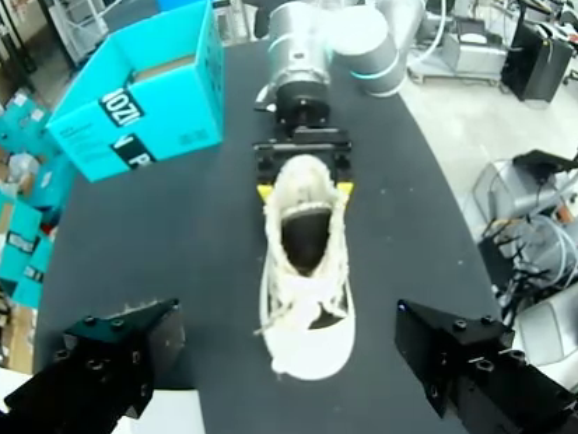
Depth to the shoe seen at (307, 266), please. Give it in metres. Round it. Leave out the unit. 0.29
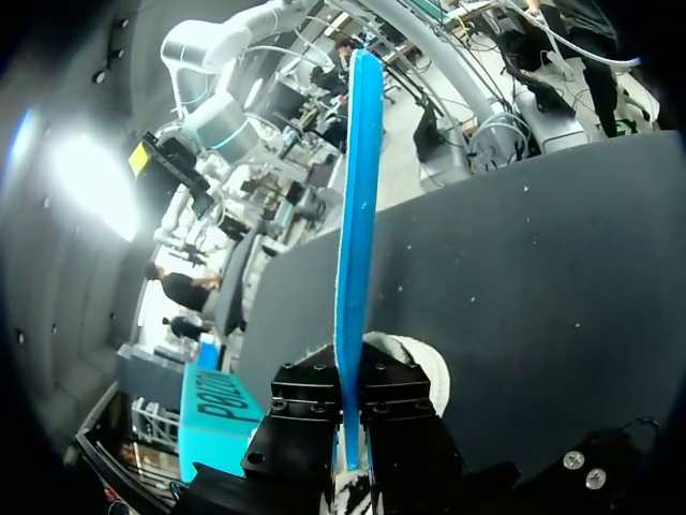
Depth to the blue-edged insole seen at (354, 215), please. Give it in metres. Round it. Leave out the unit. 0.07
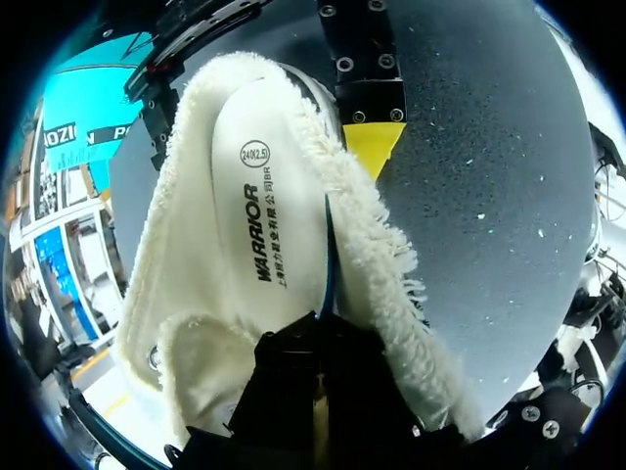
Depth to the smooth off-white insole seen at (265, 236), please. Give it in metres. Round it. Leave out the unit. 0.09
